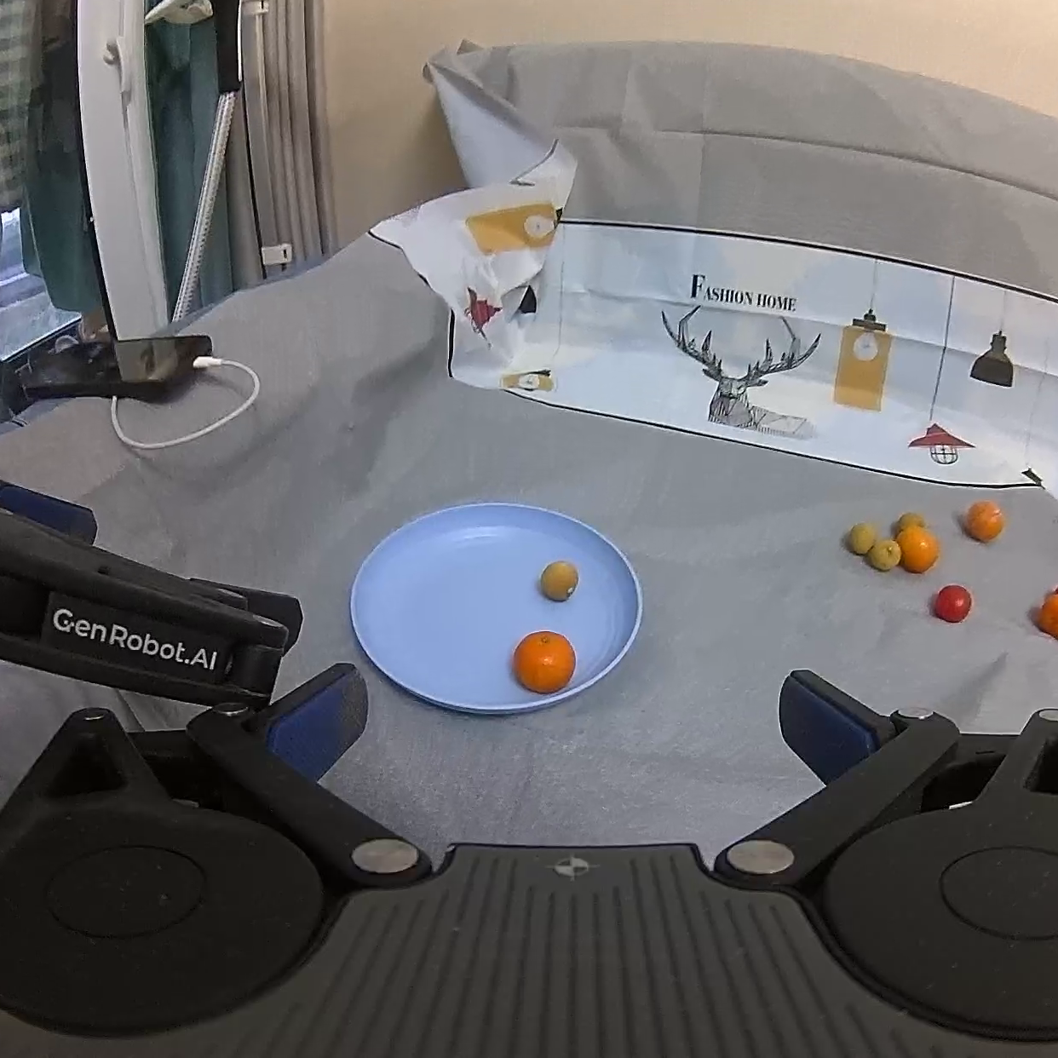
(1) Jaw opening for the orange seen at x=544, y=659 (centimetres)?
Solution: 3.8 cm
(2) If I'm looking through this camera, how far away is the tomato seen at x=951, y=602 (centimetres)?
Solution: 43.1 cm
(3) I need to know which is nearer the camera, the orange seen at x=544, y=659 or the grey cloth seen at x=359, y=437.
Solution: The orange
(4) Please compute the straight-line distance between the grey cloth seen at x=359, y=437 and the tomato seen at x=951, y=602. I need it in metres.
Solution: 0.502 m
